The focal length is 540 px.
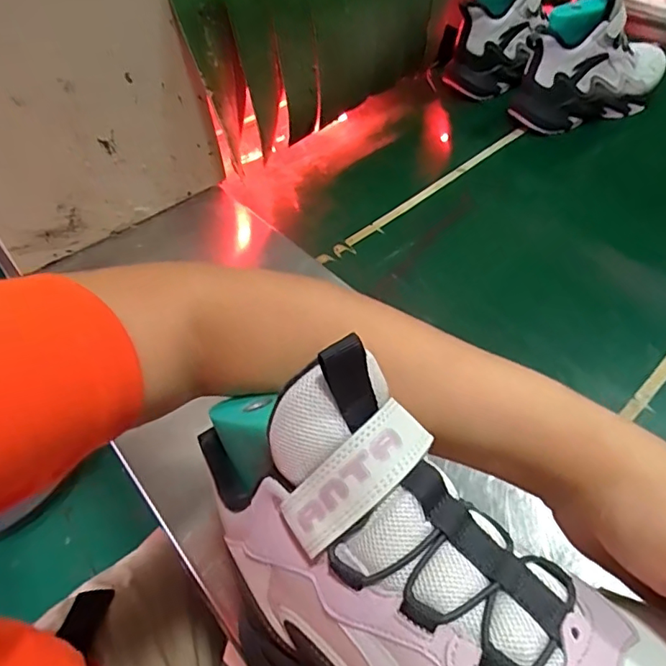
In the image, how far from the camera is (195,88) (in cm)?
54.1

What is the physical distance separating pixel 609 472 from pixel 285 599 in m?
0.13

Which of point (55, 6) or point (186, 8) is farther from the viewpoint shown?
point (186, 8)

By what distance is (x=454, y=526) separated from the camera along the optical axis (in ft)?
0.62

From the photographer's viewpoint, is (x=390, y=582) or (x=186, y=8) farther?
(x=186, y=8)

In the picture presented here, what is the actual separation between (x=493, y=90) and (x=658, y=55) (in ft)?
0.74

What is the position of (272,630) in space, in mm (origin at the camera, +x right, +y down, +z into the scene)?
(-26, 128, 241)

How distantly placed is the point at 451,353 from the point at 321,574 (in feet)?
0.34

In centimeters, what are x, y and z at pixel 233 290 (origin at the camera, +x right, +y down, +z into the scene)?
(-4.5, -2.0, 24.5)

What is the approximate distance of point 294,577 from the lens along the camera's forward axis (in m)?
0.21

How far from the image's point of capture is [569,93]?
66.8cm

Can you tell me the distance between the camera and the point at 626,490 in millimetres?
184

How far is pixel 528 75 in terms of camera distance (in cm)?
67.5

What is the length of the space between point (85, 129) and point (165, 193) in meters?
0.10

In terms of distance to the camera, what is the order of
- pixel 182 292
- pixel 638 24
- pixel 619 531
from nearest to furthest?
pixel 619 531 < pixel 182 292 < pixel 638 24

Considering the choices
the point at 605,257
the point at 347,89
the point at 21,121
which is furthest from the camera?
the point at 347,89

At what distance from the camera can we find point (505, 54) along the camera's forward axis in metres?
0.73

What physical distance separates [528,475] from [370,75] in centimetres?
60.7

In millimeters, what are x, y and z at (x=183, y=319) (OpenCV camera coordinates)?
(-67, -6, 243)

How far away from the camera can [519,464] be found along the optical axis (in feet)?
0.72

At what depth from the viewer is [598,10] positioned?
24.48 inches

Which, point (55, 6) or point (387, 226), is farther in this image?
point (387, 226)

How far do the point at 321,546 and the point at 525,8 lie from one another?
783mm
